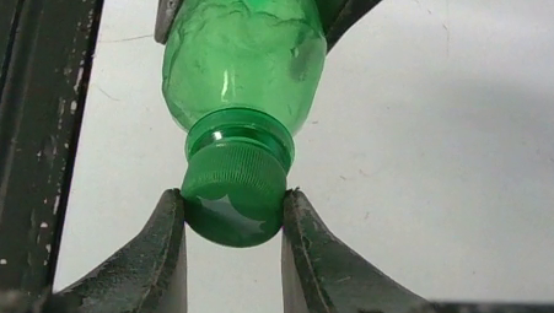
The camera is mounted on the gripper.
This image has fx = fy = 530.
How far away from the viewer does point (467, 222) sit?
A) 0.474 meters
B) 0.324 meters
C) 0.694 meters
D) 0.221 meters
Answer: A
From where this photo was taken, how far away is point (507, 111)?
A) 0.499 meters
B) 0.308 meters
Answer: A
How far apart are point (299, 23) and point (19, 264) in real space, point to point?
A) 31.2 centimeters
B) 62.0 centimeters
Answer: A
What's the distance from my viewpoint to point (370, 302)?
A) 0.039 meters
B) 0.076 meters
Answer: B
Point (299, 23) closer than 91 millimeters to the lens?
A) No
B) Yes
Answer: A
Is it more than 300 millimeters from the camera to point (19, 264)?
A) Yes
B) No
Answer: A
